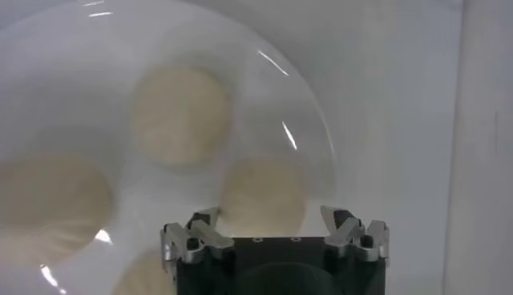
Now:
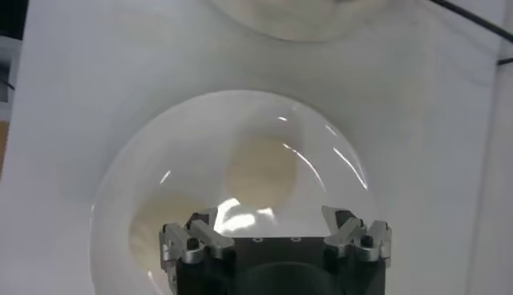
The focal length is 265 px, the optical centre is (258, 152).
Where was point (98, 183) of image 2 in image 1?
out of view
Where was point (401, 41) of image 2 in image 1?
out of view
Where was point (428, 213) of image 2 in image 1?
[399, 159]
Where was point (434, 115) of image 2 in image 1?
[398, 40]
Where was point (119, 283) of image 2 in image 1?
out of view
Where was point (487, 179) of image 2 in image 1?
[461, 115]
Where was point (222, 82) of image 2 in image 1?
out of view
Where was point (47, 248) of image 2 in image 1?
out of view
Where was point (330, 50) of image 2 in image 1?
out of view
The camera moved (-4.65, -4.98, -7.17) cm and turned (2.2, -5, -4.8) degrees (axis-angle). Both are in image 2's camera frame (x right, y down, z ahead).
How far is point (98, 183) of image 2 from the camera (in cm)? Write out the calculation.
In image 1: out of view, so can't triangulate
Depth ~ 27.3 cm
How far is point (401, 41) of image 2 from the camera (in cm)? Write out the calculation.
In image 1: out of view, so can't triangulate
Depth ~ 34.5 cm
